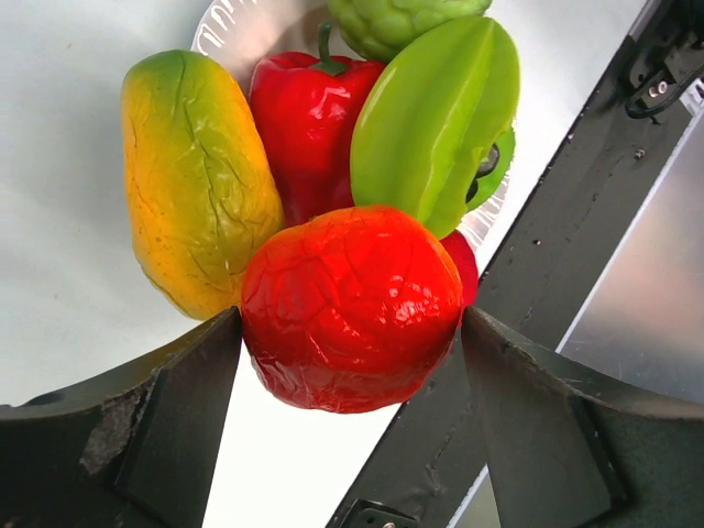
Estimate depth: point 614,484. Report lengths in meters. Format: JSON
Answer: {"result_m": 0.064}
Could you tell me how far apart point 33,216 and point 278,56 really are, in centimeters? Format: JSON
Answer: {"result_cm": 14.9}
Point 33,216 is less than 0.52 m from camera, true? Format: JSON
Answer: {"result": true}
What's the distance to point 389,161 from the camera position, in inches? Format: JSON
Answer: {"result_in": 6.8}
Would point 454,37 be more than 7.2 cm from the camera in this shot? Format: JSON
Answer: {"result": true}
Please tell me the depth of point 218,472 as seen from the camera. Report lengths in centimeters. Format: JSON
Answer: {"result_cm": 29.5}
